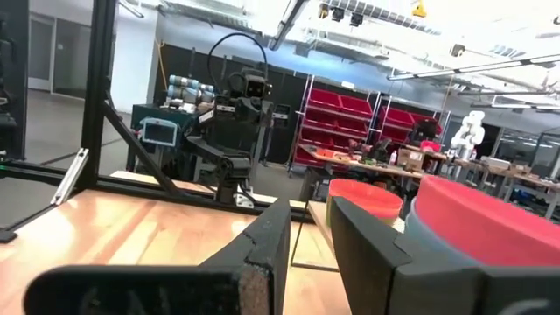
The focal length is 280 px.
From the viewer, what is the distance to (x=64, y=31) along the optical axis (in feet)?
13.790

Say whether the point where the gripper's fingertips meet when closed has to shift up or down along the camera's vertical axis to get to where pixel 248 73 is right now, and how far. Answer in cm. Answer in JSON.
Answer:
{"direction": "up", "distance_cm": 23.6}

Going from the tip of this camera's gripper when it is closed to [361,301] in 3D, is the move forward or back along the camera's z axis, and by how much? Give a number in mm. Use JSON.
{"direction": "back", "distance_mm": 33}

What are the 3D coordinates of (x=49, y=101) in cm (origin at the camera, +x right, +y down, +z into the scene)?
(-347.7, -90.6, 426.1)

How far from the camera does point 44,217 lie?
0.568m

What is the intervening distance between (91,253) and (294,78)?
15.107 feet

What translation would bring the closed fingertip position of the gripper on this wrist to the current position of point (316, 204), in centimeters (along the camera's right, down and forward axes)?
(6.2, 6.7, 45.1)

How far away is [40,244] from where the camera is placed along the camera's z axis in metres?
0.485

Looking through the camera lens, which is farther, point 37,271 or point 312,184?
point 312,184

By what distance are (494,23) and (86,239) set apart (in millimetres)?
5089

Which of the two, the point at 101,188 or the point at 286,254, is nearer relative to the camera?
the point at 286,254

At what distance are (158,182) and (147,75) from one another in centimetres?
438.1

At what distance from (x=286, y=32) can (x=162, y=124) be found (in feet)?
10.509

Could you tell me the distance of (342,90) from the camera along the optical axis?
482.4cm

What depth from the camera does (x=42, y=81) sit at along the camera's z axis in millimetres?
4188

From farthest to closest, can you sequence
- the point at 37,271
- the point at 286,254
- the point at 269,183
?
the point at 269,183
the point at 37,271
the point at 286,254

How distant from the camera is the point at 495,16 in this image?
368.1 cm

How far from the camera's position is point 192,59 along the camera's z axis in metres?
4.326

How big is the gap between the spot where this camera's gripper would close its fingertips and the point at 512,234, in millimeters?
161

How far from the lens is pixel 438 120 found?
5.053 m

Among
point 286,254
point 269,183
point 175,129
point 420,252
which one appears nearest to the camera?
point 420,252

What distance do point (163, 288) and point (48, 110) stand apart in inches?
207.93

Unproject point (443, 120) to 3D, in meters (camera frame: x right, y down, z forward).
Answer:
(2.959, -0.733, 5.104)

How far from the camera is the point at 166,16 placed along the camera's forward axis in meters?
4.785

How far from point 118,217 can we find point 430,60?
541.2 cm

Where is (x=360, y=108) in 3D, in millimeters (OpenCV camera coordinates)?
(1357, -878, 4725)

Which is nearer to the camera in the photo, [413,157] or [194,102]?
[194,102]
